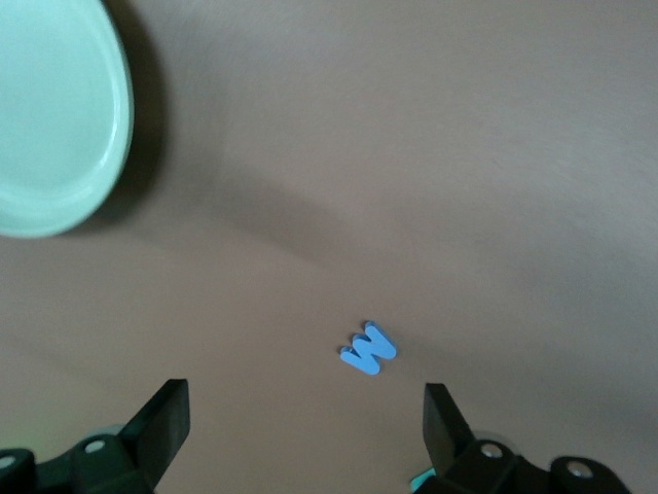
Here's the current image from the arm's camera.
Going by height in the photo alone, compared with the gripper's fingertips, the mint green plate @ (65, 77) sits higher.
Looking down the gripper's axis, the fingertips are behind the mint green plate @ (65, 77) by 11.4 centimetres.
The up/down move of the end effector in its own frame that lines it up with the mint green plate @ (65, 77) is 16.9 centimetres up.
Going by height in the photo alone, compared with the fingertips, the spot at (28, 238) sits higher.
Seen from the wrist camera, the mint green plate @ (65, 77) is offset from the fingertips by 16.8 centimetres to the left.
